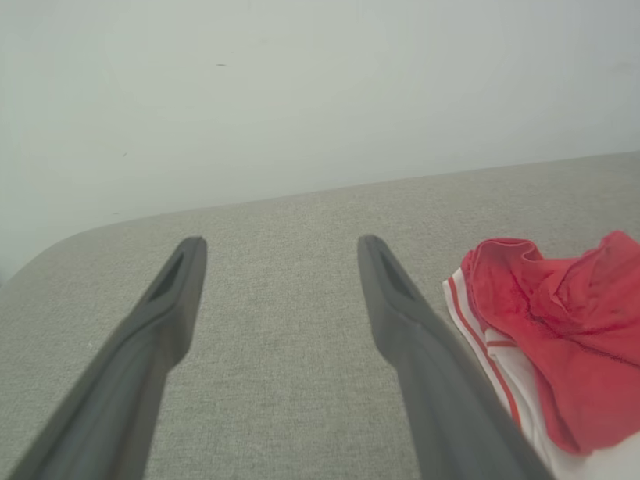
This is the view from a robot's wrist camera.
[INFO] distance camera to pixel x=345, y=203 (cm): 45.5
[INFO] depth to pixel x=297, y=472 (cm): 20.5
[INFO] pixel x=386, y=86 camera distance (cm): 62.0
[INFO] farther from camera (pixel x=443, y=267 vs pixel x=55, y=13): pixel x=55, y=13
